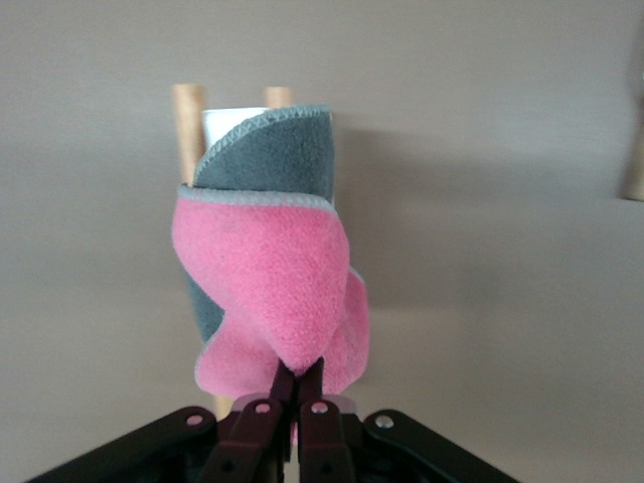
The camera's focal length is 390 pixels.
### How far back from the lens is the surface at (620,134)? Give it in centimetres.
32.1 cm

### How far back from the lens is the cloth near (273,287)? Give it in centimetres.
14.5 cm

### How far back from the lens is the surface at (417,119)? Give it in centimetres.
32.2 cm

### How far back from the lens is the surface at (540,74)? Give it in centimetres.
31.2 cm

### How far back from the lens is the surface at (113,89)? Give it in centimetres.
32.0 cm

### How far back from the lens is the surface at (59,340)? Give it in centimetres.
37.4 cm

